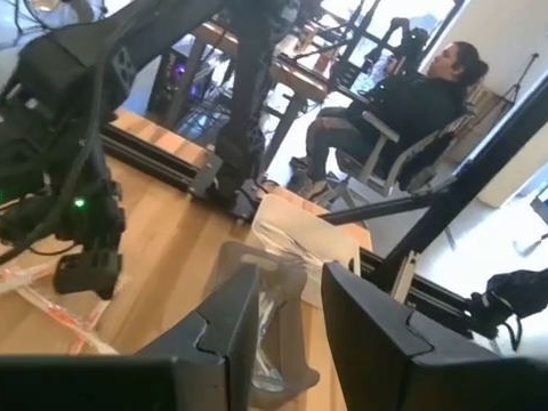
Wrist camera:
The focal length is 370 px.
Input: What is the distance between the camera and the spot at (38,201)?
Output: ~0.334 m
Input: At what distance from the camera does the spot at (59,103) appear?
Output: ~0.287 m
Input: the spot at (188,255) or the spot at (186,112) nearer to camera
Output: the spot at (188,255)
Input: I wonder if the spot at (81,267) is further away from the camera than the spot at (459,285). Yes or no?
Output: no
Input: what is distance between the spot at (188,255) and the spot at (81,267)
Output: ~0.255 m
Input: I need the actual distance from the spot at (186,112) to the spot at (413,171), not the on-screen one.
Output: ~1.429 m
Input: how far away is the spot at (413,171) from the camera in this shot
Output: ~2.296 m
